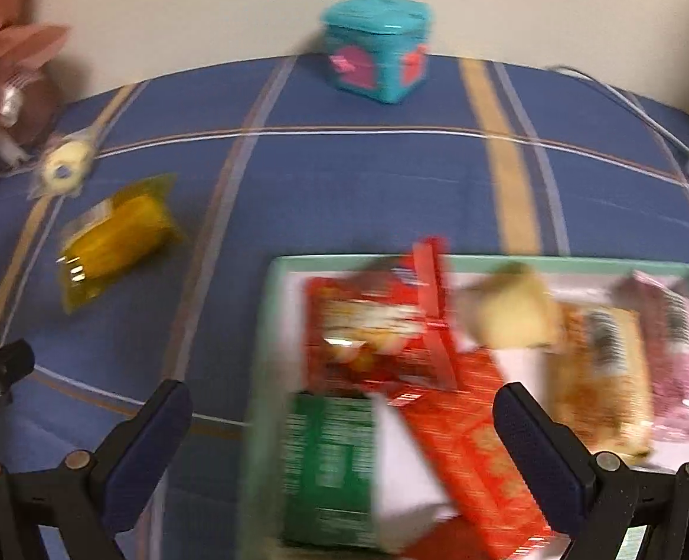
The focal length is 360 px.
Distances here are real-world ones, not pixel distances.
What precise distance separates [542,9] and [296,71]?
29.2 cm

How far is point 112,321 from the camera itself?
0.21 metres

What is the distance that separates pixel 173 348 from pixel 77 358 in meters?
0.08

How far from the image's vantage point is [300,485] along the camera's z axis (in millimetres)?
138

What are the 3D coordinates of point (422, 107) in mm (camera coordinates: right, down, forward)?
(70, -155, 295)

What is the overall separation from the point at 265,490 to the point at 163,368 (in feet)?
0.32

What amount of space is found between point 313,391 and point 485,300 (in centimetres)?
10.0

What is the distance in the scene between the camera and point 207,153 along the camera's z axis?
281 mm

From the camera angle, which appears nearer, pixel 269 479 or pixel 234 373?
pixel 269 479

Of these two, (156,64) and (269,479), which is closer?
(269,479)

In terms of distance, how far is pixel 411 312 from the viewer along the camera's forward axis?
152mm

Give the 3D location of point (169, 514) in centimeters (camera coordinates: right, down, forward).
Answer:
(-9.6, 13.0, 15.3)

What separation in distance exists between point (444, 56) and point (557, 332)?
0.34 meters

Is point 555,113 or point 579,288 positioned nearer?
point 579,288

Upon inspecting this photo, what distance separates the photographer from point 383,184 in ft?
0.82

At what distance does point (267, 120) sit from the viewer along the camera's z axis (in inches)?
11.68

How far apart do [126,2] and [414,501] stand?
1.827 ft

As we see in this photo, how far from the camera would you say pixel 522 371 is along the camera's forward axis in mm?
179

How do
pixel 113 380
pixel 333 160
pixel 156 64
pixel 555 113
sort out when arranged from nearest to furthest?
pixel 113 380
pixel 333 160
pixel 555 113
pixel 156 64

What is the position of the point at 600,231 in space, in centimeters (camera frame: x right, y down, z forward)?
(19.0, -3.5, 21.9)

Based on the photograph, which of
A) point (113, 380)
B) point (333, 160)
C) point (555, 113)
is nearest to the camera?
point (113, 380)

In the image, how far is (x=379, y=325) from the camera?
0.15m

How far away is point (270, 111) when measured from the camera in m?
0.30
